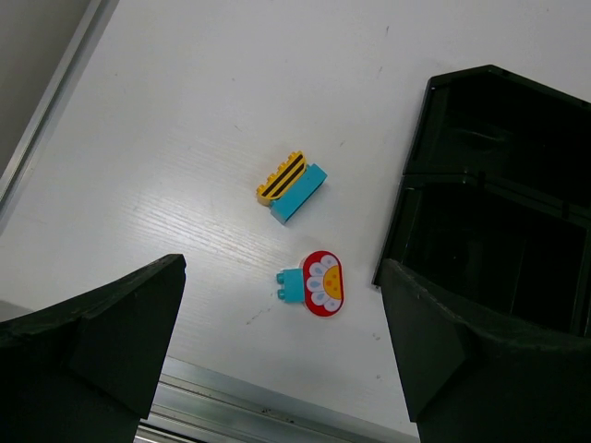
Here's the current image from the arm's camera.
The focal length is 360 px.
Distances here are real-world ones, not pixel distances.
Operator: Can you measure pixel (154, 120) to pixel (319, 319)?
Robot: 27 centimeters
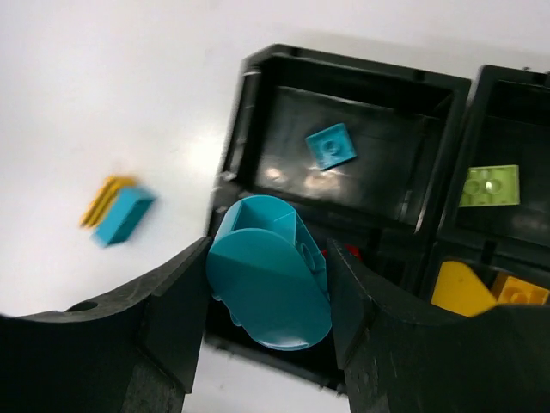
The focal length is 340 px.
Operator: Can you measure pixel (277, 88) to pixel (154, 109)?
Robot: 13 centimeters
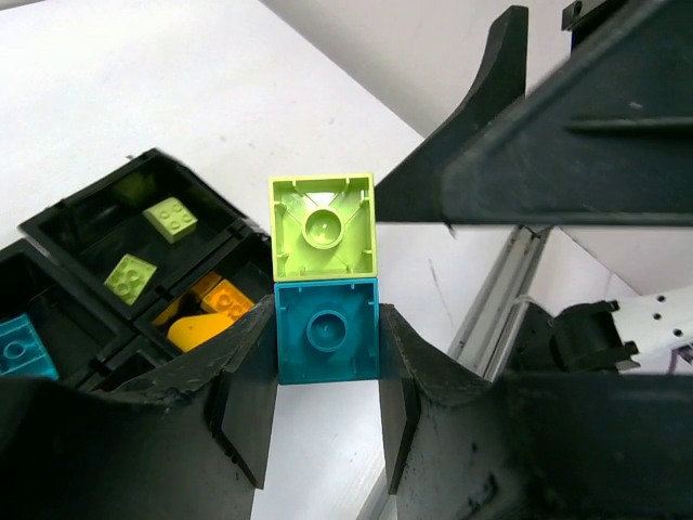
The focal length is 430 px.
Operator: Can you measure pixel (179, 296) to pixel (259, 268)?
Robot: 14 centimeters
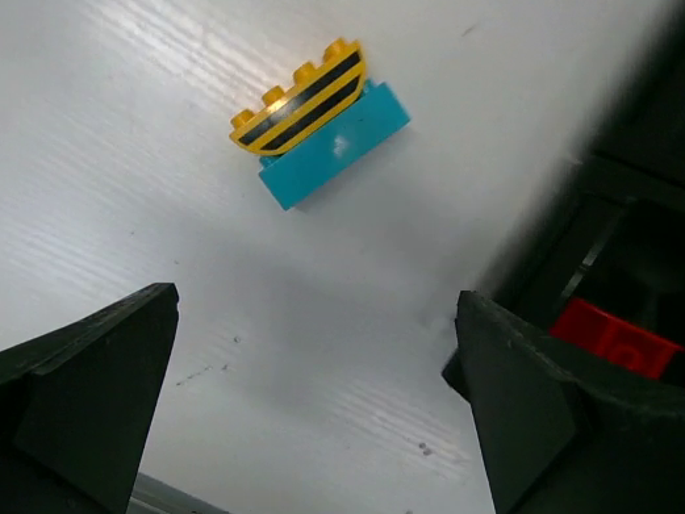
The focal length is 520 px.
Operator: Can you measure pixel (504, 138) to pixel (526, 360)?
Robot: 17 centimeters
